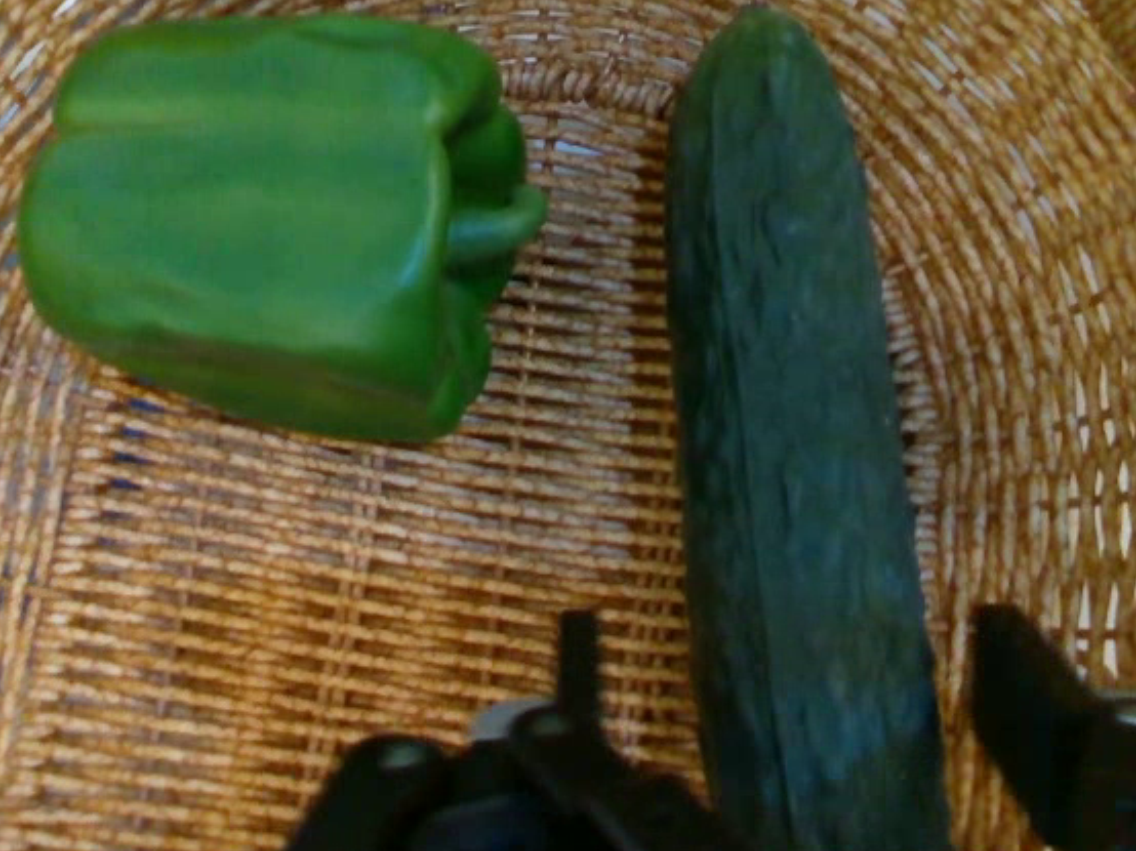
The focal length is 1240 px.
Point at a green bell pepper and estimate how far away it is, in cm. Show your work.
Position in the image: (271, 214)
Edges: (55, 122), (505, 283)
Size in pixels = √((505 - 55)² + (283 - 122)²) = 478 px
Physical size ≈ 8.3 cm
Distance from the camera = focal length · physical size / size in pixels = 1240 · 8.3 / 478 = 21.5 cm
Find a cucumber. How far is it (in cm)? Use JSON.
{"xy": [796, 493], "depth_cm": 19.9}
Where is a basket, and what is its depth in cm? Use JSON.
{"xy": [310, 638], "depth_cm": 24.9}
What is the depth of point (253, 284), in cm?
19.8
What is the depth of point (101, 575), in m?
0.250
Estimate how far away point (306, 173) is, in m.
0.200
